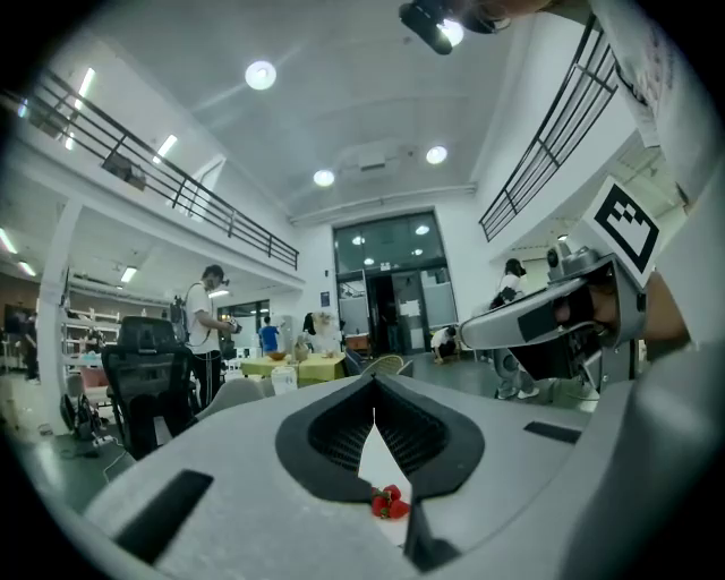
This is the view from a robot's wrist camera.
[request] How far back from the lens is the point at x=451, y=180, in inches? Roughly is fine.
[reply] 195 inches
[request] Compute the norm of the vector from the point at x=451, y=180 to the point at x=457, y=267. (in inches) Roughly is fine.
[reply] 121 inches
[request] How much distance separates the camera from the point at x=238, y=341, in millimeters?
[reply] 5982 millimeters
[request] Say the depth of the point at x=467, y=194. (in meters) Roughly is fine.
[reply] 5.18 meters
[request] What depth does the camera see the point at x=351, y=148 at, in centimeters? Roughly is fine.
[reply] 382 centimeters
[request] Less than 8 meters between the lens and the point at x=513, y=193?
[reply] yes
